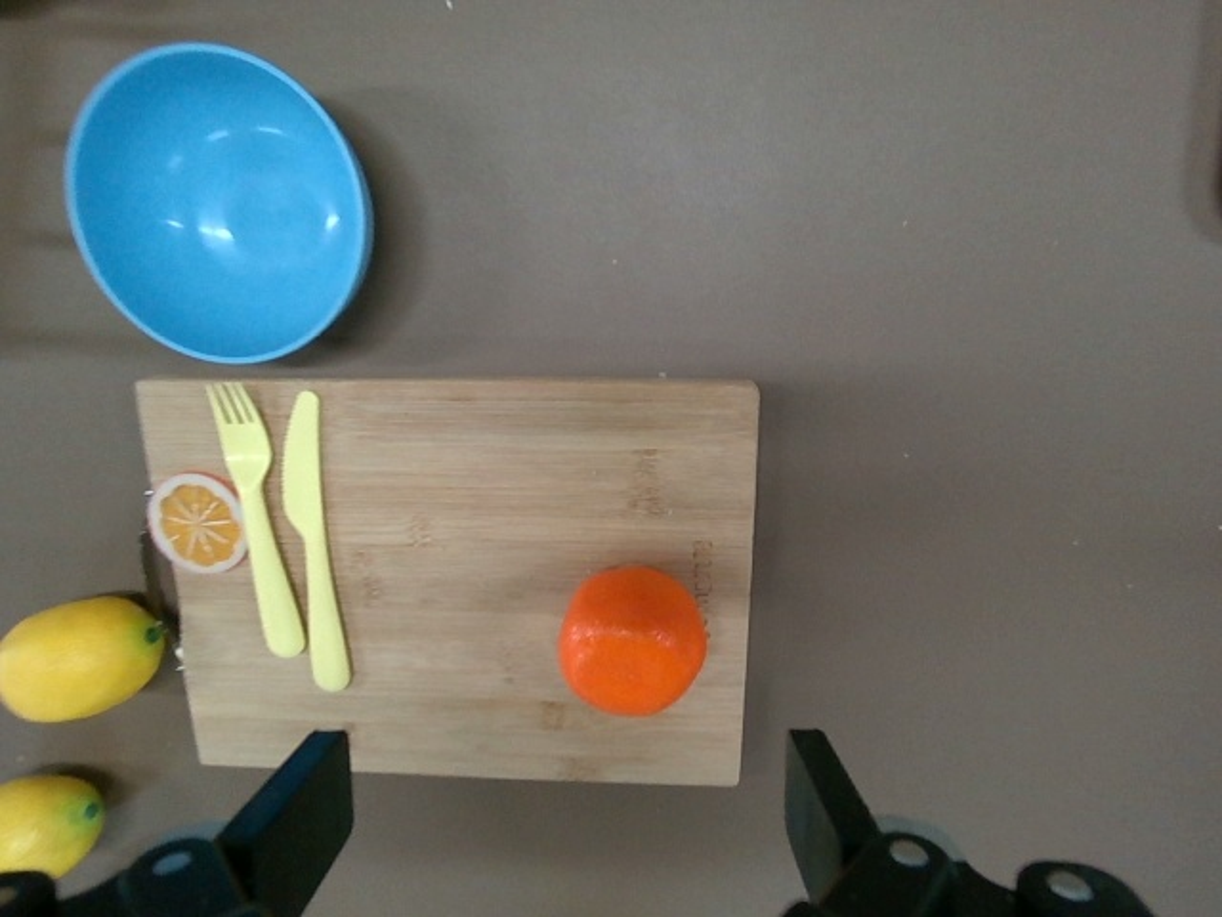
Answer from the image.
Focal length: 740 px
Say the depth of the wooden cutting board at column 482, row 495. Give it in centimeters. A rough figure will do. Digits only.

40

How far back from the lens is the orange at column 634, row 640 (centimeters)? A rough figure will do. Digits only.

35

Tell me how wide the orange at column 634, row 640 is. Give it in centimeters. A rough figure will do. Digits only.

7

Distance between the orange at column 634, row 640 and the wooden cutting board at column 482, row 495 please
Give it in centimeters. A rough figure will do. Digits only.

12

